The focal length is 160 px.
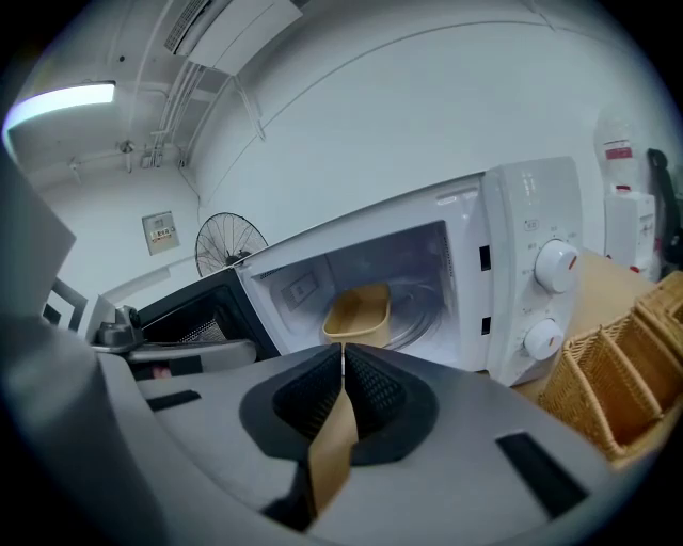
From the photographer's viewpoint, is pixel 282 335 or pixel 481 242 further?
pixel 282 335

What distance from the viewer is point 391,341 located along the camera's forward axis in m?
0.24

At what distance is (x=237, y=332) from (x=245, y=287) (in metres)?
0.08

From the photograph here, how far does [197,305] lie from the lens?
0.18m

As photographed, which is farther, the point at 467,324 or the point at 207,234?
the point at 207,234

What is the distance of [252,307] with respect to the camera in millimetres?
251

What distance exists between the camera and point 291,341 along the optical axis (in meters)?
0.29

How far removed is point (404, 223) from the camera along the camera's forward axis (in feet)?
0.44

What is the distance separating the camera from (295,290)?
37.2 cm

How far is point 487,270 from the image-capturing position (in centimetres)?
12.2

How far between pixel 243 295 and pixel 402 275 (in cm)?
36.7

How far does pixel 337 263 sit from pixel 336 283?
62mm

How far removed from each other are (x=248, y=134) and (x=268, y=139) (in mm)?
392

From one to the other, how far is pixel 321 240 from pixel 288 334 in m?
0.21

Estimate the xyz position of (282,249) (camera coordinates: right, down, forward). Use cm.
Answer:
(-7.6, -2.7, 19.7)

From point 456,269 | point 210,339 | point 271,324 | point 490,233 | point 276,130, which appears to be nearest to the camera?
point 490,233

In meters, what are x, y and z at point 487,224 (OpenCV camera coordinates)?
(0.123, -0.039, 0.107)

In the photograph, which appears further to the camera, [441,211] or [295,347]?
[295,347]

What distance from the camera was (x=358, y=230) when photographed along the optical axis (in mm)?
152

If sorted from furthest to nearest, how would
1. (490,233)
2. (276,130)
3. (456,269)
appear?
(276,130), (456,269), (490,233)

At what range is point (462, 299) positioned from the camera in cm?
14.0

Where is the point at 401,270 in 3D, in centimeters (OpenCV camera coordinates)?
(15.6, 0.1, 40.9)

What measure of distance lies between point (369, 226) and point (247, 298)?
0.23m
